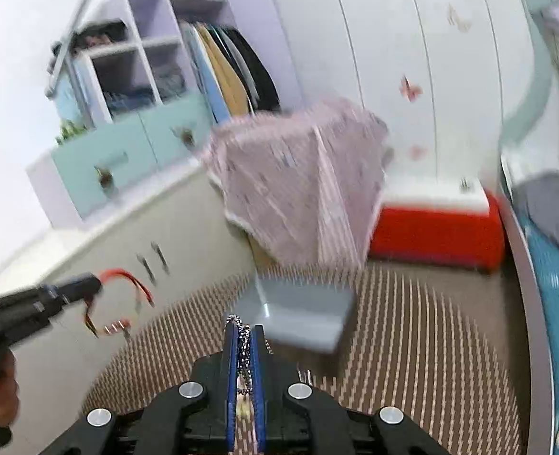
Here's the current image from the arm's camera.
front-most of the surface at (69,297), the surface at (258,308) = surface at (69,297)
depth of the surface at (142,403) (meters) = 0.304
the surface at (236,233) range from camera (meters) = 1.302
